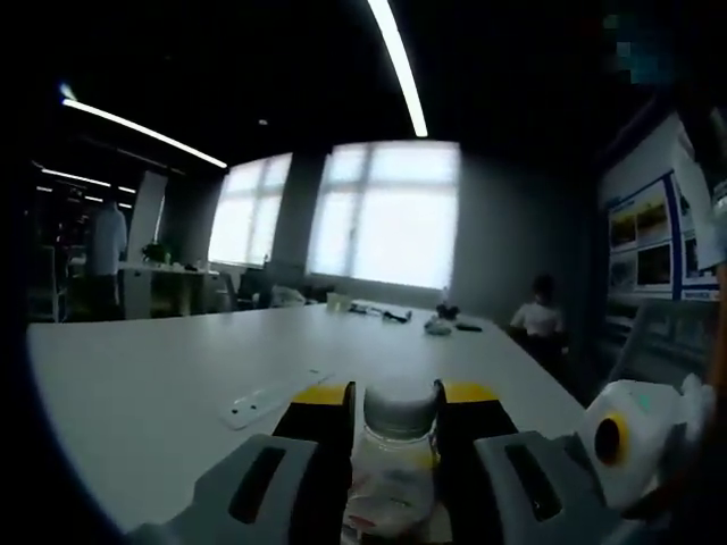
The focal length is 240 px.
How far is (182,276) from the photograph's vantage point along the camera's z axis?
2334mm

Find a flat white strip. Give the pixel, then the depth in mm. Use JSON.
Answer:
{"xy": [267, 397], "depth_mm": 328}

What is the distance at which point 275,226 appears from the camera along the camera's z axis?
10.043ft

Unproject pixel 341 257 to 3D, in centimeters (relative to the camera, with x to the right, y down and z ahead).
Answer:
(-54.5, -27.1, 279.5)

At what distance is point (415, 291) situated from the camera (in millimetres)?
2565

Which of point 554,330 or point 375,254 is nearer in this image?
point 554,330

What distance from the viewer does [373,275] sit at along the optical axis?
269.2 centimetres

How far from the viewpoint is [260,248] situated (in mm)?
3115

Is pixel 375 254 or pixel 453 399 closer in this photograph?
pixel 453 399

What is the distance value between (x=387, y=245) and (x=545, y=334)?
6.058ft

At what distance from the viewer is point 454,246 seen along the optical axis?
8.056 feet

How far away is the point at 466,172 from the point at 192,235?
16.211 feet

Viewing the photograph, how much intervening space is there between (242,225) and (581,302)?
185.31 inches

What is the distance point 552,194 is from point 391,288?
7.079ft

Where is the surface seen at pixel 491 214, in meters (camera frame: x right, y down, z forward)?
(1.108, -0.708, 2.342)

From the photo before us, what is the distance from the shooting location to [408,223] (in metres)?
2.611

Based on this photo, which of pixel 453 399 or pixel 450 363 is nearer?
pixel 453 399

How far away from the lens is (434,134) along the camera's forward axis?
8.349 ft
